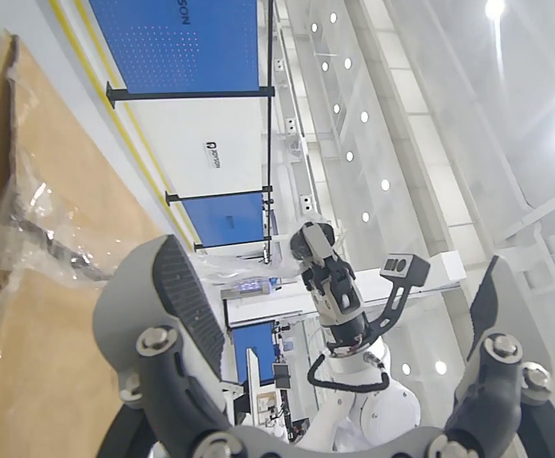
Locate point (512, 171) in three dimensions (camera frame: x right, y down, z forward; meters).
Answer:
(3.559, -0.908, 4.295)

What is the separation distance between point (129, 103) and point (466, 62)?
16.386 ft

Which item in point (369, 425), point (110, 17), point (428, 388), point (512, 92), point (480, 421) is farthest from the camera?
point (428, 388)

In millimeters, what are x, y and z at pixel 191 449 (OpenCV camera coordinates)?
(-18, 46, 66)

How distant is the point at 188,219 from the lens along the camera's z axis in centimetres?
419.0

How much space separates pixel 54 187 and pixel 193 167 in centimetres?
326.4

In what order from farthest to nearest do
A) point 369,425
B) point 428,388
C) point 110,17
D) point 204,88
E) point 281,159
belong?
point 281,159 > point 428,388 > point 204,88 > point 110,17 > point 369,425

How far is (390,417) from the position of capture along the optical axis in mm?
334

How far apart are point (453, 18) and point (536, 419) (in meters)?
6.59

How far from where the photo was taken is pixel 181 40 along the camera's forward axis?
2179 mm

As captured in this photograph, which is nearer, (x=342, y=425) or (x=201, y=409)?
(x=201, y=409)

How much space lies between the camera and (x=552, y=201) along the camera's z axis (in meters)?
3.76

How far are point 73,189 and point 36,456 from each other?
15.8 cm

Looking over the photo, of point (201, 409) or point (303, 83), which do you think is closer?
point (201, 409)

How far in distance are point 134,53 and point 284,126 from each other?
545.2cm

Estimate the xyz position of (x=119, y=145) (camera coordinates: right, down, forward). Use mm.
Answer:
(-1185, -627, 2627)

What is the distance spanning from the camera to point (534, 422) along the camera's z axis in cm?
6.2

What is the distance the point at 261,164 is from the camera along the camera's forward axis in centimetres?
334.2

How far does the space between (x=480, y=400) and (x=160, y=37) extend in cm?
256.2

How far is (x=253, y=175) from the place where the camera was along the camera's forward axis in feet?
11.45

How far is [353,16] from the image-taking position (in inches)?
275.87

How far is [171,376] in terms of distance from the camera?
75 millimetres

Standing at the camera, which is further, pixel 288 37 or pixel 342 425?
pixel 288 37
